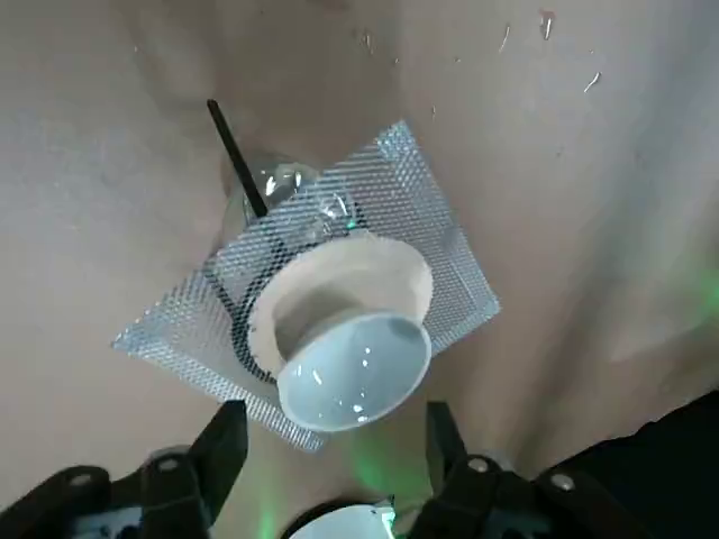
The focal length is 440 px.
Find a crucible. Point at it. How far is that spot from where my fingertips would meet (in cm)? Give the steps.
Where the fingertips would meet: pixel (338, 417), depth ≈ 15.6 cm
Crucible: pixel (351, 365), depth ≈ 17.5 cm
Ahead = object depth - fingertip depth = 17.5 - 15.6 = 1.9 cm
Right of the fingertips ≈ 0.4 cm
Down from the fingertips ≈ -1.5 cm
Distance = √(ahead² + right² + down²) = √(1.9² + 0.4² + (-1.5)²) = 2.5 cm
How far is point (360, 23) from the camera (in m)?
0.25
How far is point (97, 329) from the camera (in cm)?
29.2
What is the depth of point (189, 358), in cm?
17.2
